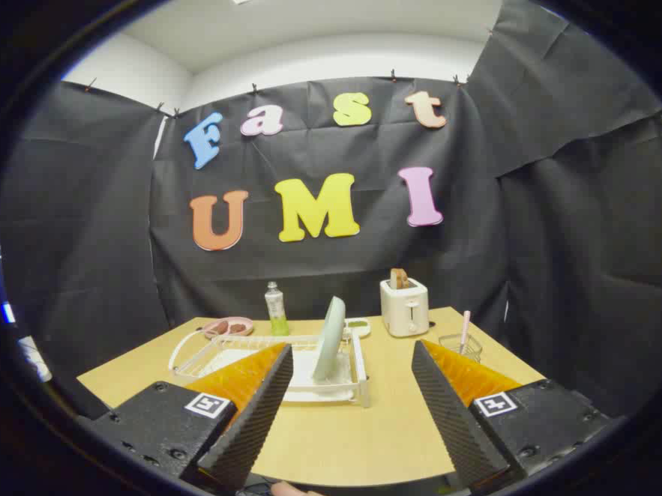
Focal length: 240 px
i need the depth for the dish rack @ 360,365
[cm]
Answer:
39.2
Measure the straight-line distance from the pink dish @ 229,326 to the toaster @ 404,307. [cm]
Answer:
67.5
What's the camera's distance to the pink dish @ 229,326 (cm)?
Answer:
86.1
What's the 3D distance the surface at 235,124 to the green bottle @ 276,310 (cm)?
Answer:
111.0
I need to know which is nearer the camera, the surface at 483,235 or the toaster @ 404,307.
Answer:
toaster @ 404,307
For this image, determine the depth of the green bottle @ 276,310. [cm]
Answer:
78.6
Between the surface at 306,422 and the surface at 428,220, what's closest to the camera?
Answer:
surface at 306,422
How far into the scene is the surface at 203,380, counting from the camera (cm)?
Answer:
8.7
